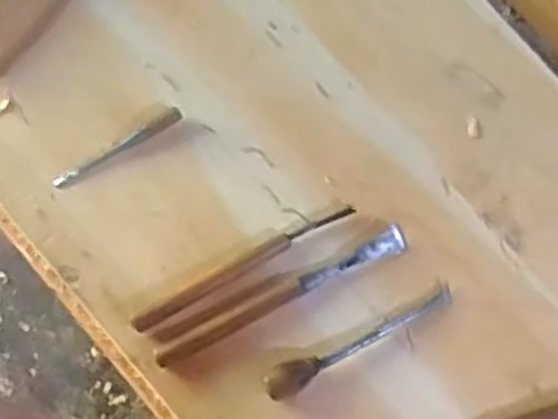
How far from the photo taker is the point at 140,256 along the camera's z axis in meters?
0.711

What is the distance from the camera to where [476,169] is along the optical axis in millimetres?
758

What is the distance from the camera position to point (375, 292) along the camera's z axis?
2.352 ft

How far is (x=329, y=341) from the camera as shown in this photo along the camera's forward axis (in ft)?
2.303

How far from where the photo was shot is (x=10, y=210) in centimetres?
73.1

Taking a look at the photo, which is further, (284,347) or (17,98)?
(17,98)

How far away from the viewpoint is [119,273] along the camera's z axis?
70.9 cm

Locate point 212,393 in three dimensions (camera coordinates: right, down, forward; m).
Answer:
(-0.059, 0.165, 0.689)

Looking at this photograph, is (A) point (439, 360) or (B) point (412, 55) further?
(B) point (412, 55)

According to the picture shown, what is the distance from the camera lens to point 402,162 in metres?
0.761

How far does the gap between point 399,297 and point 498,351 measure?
98 mm

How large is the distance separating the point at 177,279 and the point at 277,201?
12.1cm

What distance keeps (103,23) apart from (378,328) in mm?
423

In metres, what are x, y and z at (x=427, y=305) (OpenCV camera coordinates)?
(0.135, 0.088, 0.716)

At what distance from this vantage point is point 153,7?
31.94 inches

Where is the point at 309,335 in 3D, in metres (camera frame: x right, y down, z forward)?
(0.028, 0.114, 0.703)

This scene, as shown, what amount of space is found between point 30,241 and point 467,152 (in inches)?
16.96

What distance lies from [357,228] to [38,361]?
743 millimetres

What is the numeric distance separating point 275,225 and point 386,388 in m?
0.179

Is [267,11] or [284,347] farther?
[267,11]

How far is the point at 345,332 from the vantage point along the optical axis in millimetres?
707
